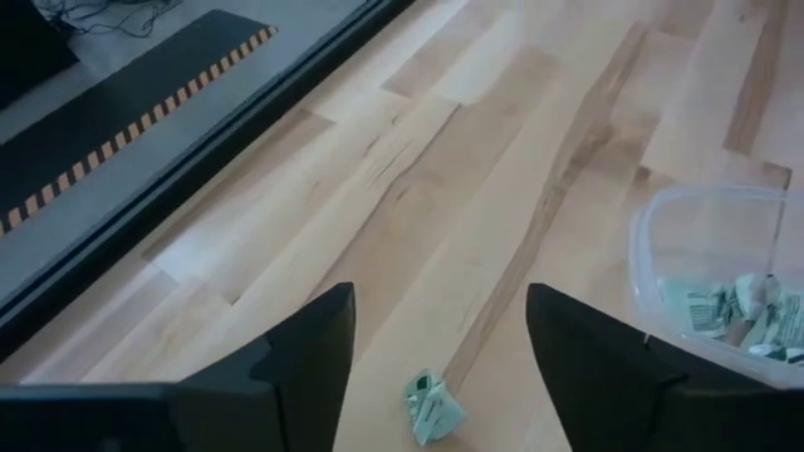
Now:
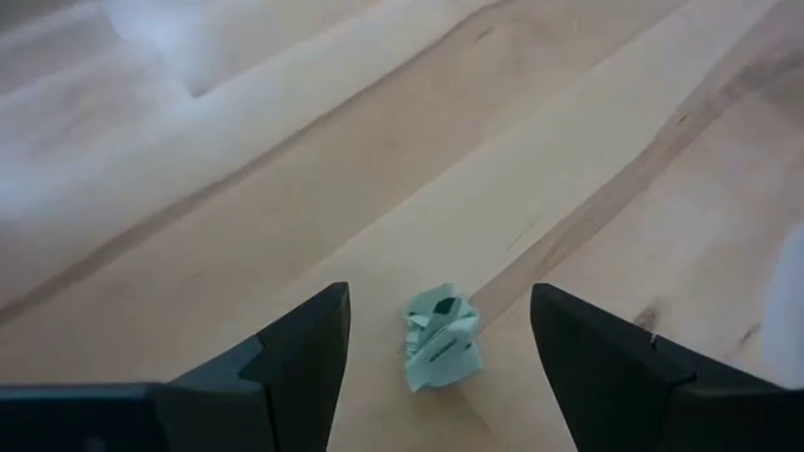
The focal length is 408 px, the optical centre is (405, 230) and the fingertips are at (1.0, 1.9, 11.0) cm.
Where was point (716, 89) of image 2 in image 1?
[559, 176]
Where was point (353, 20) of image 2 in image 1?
[315, 215]
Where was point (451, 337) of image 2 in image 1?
[431, 401]
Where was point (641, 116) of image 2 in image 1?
[518, 210]
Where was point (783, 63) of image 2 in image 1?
[596, 142]
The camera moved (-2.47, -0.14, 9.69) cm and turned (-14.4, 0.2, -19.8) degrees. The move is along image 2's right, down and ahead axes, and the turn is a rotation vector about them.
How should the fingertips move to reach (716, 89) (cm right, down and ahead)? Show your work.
In image 1: (559, 176)
Lens distortion: small
Corrected for the turn = (559, 176) rotated by (14.4, -0.2, 19.8) degrees = (593, 128)
Parallax in x = 593 − 716 = -123 px
Pixels from centre = 593 − 405 = 188 px
Depth = (focal length × move right − pixels from centre × move ahead) / parallax = (408 × (-2.47) − 188 × 9.69) / (-123) = (-1007.76 − 1821.72) / (-123) = -2829.48 / (-123) = 23.0 cm
Right of the camera ≈ 17.8 cm
Down from the camera ≈ -8.0 cm
From the fingertips = (right, down, depth) − fingertips = (17.8, -8.0, 23.0) − (1.0, 1.9, 11.0) = (16.8, -9.9, 12.0) cm
Is that point where the fingertips would close? no
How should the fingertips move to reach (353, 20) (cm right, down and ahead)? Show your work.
In image 1: (315, 215)
Lens distortion: small
Corrected for the turn = (315, 215) rotated by (14.4, -0.2, 19.8) degrees = (338, 79)
Parallax in y = 79 − 20 = 59 px
Pixels from centre = 79 − 230 = -151 px
Depth = (focal length × move down − pixels from centre × move ahead) / parallax = (408 × (-0.14) − (-151) × 9.69) / 59 = (-57.12 − (-1463.19)) / 59 = 1406.07 / 59 = 23.8 cm
Right of the camera = (x − centre x) × depth / focal length = (353 − 405) × 23.8 / 408 = -3.0 cm
Down from the camera = (y − centre y) × depth / focal length = (20 − 230) × 23.8 / 408 = -12.2 cm
From the fingertips = (right, down, depth) − fingertips = (-3.0, -12.2, 23.8) − (1.0, 1.9, 11.0) = (-4.0, -14.1, 12.8) cm
Is that point where the fingertips would close? no
